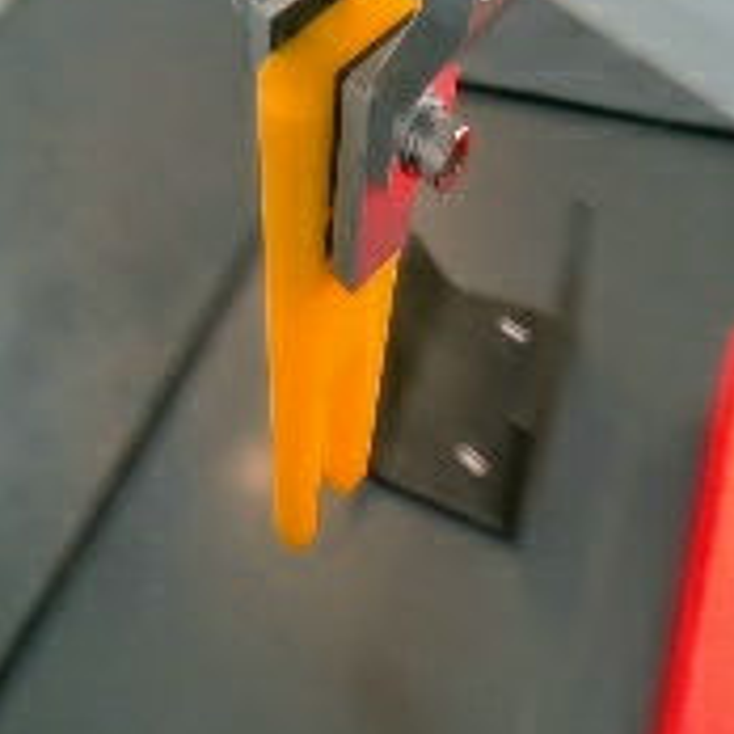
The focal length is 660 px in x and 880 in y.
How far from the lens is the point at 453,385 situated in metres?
0.40

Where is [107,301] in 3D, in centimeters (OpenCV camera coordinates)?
(-16.4, -3.1, 40.3)

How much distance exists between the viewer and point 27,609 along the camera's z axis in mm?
343

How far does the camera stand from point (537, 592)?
13.26 inches

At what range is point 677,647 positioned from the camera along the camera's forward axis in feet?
0.98

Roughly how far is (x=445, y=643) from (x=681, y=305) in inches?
8.53

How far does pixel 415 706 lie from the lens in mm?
314

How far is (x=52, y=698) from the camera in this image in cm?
32.8

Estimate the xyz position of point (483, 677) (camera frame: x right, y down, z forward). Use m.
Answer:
(0.053, 0.108, 0.318)

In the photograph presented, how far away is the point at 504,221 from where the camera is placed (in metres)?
0.47

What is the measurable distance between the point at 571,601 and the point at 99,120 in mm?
359

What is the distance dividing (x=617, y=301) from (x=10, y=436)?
0.37 meters

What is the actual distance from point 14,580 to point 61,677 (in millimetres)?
48

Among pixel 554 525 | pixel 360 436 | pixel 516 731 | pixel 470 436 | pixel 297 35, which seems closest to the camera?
pixel 297 35

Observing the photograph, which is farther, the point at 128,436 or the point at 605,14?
the point at 128,436

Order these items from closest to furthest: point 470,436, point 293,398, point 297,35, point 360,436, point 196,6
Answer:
1. point 297,35
2. point 293,398
3. point 360,436
4. point 470,436
5. point 196,6

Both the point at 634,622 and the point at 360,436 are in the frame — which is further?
the point at 634,622

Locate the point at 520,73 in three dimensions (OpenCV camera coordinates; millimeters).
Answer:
(120, -174, 534)

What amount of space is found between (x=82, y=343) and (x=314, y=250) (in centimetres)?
29.5

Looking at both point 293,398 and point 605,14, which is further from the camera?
point 293,398

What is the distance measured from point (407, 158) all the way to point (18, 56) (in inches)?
15.08

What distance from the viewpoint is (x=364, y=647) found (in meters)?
0.33

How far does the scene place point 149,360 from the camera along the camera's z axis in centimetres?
41.2
